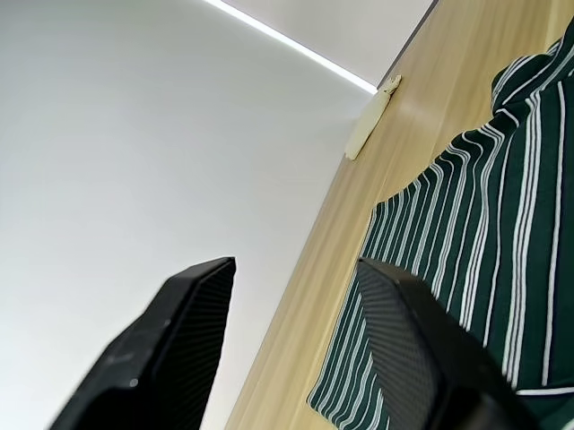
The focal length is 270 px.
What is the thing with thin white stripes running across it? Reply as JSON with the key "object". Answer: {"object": "piece of striped fabric"}
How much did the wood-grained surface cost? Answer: Can't tell from the photo.
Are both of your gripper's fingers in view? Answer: Yes, both are.
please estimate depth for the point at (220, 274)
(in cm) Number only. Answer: 8.3
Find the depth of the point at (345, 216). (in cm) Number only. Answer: 55.8
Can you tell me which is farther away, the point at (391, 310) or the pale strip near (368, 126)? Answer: pale strip near (368, 126)
